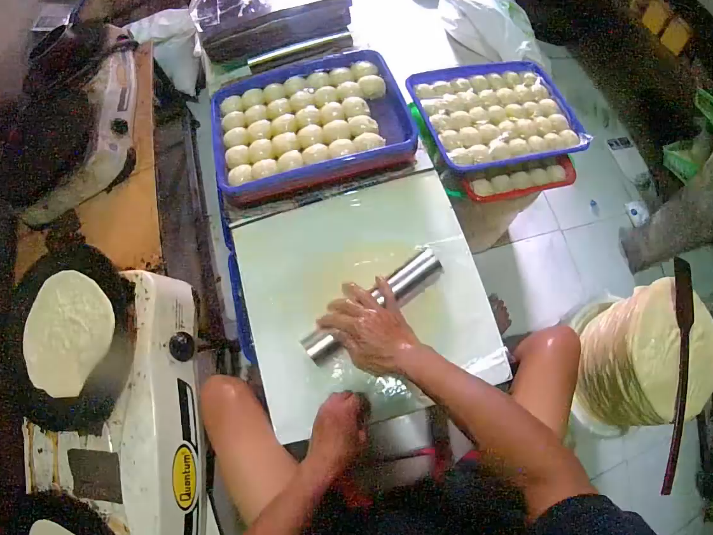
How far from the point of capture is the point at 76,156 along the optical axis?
68.0cm

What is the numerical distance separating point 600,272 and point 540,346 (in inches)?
27.51

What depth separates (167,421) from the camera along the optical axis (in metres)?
0.531

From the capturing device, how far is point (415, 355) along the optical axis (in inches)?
19.49

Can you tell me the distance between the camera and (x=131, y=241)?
2.416ft

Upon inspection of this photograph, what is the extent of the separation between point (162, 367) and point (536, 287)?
103.6cm

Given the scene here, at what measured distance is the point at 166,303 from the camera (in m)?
0.598

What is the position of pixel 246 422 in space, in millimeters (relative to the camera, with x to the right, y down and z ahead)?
(-170, 242, 562)

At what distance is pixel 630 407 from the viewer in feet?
1.667

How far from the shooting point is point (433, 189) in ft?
2.309

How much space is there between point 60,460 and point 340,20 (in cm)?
108.0

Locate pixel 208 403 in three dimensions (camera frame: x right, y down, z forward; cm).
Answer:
(-24.1, 22.2, 58.3)

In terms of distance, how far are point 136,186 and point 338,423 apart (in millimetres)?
683

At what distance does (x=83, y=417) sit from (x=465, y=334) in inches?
25.98

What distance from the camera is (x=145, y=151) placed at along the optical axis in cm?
82.6

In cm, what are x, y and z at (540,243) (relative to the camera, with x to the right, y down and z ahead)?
(58.4, -8.6, 114.6)

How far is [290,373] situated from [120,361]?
28.6 cm

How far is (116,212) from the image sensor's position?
76.5 centimetres
